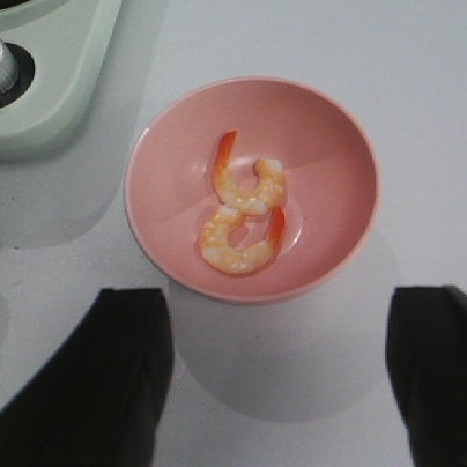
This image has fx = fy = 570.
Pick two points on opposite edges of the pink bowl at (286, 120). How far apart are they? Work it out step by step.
Physical size ≈ 13.3 cm
Edges: (125, 190), (377, 190)
Size in the image = 377 - 125 = 252 px
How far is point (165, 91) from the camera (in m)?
0.407
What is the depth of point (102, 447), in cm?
7.5
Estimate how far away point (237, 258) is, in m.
0.328
